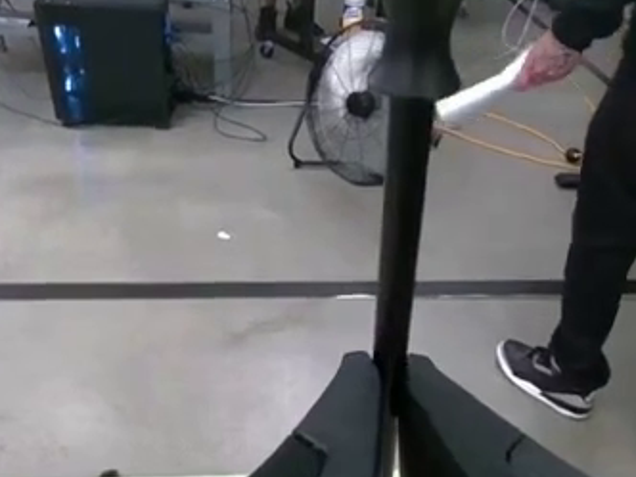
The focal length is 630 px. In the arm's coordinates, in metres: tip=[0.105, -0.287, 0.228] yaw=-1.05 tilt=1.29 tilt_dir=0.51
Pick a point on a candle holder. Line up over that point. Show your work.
Candle holder: pixel (391, 225)
Going straight down, the gripper lands at: (394, 382)
Error right in the image ≈ -0.004 m
Error up in the image ≈ 0.000 m
Image right, in the arm's axes = (cos(yaw), sin(yaw)) = (cos(-1.05), sin(-1.05)) = (0.498, -0.867)
Image up, in the arm's axes = (-sin(yaw), cos(yaw)) = (0.867, 0.498)
Move = error right * image right + error up * image up = -0.004 * (0.498, -0.867) + 0.000 * (0.867, 0.498) = (-0.002, 0.003) m
Target = tip + move = (0.105, -0.287) + (-0.002, 0.003) = (0.103, -0.284) m
Length of the move = sqrt((-0.002)^2 + 0.003^2) = 0.004 m
Lined up to begin with (within 0.02 m)? 0.004 < 0.02, so yes
